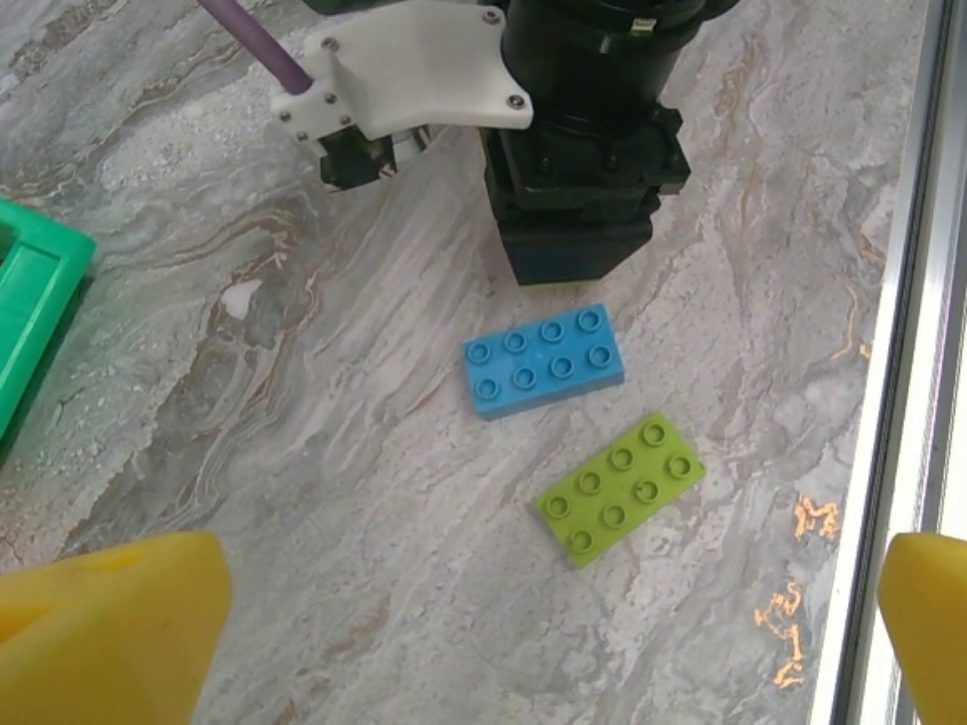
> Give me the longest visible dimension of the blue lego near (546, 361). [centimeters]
The object referred to as the blue lego near (546, 361) is roughly 6.4 cm long.
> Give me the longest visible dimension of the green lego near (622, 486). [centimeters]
The object referred to as the green lego near (622, 486) is roughly 6.5 cm long.
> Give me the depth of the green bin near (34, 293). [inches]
Measured from the camera, the green bin near (34, 293) is 11.7 in away.
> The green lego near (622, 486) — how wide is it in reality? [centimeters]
From the image, the width of the green lego near (622, 486) is estimated at 3.1 cm.
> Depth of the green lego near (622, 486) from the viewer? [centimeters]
The estimated depth of the green lego near (622, 486) from the camera is 26.1 cm.
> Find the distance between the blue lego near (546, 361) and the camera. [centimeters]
The camera is separated from the blue lego near (546, 361) by 27.4 cm.
